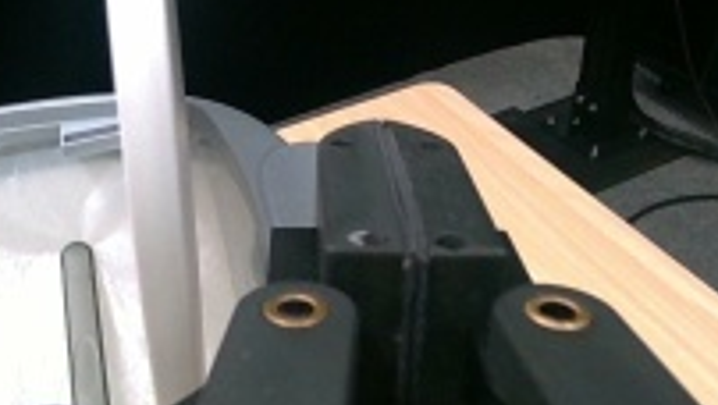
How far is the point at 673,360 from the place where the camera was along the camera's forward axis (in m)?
0.477

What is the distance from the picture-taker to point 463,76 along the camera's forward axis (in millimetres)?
1896

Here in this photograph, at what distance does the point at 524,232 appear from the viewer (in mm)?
559

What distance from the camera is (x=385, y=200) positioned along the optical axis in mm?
92

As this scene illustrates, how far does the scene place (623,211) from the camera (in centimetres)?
151.8

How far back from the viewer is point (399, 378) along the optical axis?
0.084m

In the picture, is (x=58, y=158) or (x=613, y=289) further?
(x=613, y=289)

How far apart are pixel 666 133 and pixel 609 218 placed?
120.5cm

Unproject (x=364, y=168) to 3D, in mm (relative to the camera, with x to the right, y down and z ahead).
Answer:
(1, -5, 102)

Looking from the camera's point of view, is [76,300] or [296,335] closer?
[296,335]

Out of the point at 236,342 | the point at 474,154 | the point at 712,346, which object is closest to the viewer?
the point at 236,342

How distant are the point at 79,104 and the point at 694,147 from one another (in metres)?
1.586

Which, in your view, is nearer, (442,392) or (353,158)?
(442,392)

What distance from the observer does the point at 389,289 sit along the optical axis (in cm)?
8.2

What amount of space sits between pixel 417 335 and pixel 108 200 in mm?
208

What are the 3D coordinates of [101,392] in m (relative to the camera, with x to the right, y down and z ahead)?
(-0.083, 0.061, 0.250)

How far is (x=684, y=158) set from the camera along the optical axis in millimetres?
1634

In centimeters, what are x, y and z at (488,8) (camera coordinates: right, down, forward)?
(27.2, -41.1, 162.8)

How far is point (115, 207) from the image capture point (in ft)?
0.884

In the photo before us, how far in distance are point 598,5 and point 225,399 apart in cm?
160.7

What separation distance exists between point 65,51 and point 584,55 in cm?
104.8

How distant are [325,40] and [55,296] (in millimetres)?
1240

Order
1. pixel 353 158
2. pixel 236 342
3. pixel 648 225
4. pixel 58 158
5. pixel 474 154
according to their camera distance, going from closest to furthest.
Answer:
pixel 236 342 → pixel 353 158 → pixel 58 158 → pixel 474 154 → pixel 648 225
